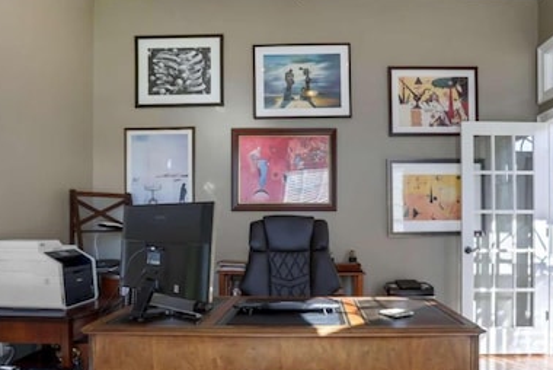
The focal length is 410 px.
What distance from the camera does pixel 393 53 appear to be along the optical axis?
12.2 feet

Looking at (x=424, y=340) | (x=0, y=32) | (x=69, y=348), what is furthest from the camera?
(x=0, y=32)

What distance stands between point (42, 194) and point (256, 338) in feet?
7.67

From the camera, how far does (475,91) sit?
362 centimetres

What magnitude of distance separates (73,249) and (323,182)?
6.53ft

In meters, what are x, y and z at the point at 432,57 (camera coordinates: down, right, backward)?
(-1.13, 1.42, -3.69)

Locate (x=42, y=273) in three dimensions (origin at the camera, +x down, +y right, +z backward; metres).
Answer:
(0.50, -1.29, -2.39)

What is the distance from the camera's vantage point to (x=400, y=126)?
363 cm

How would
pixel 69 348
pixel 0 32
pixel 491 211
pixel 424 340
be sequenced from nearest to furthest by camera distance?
pixel 424 340 → pixel 69 348 → pixel 0 32 → pixel 491 211

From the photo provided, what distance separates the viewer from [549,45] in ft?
11.4

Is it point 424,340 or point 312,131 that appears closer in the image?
point 424,340

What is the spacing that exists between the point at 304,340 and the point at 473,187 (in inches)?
101

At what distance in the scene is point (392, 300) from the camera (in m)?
2.01

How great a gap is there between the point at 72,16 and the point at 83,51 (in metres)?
0.27

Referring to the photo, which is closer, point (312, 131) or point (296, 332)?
point (296, 332)

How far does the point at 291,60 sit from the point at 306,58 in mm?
129

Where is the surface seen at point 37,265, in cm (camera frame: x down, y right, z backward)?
(46, -132, -240)

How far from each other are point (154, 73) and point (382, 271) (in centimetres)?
268

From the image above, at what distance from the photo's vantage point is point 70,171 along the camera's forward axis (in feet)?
11.5

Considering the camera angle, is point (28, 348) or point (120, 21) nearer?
point (28, 348)

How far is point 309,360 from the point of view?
4.80ft

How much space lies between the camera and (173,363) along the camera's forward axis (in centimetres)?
152

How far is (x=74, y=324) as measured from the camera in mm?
2286
